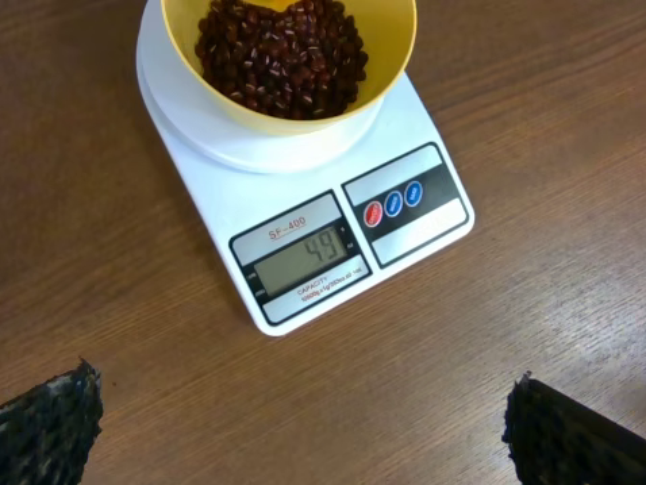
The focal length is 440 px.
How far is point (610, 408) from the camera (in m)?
0.290
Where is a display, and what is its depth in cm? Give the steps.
Location: (315, 251)
Edges: (260, 281), (339, 239)
Span in the image = √((339 − 260)² + (281 − 239)²) = 89 px
Physical span ≈ 5.2 cm
Distance from the camera = focal length × physical span ÷ span in the image = 440 × 5.2 ÷ 89 = 25.7 cm
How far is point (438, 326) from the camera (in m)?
0.279
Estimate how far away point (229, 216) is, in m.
0.245
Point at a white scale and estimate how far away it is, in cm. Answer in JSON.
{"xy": [330, 204], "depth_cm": 25.7}
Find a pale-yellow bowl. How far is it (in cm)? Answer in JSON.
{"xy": [379, 34], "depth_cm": 23.7}
